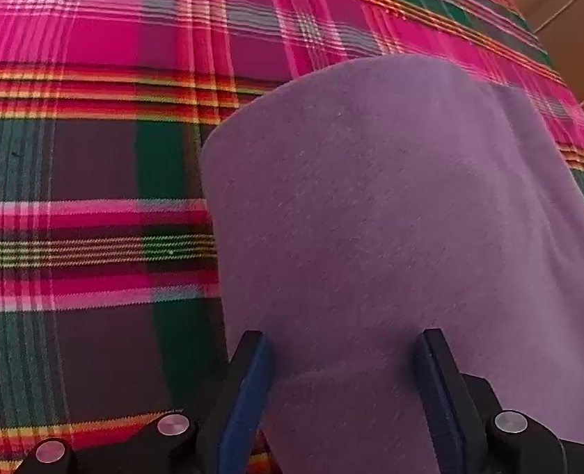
point (69, 263) camera depth: 5.2 inches
point (30, 434) to point (510, 281) dist: 6.8 inches
3D distance between point (69, 263) and point (37, 52): 3.9 inches
est. distance point (559, 192) to point (140, 238): 8.7 inches
point (559, 192) depth value: 8.4 inches
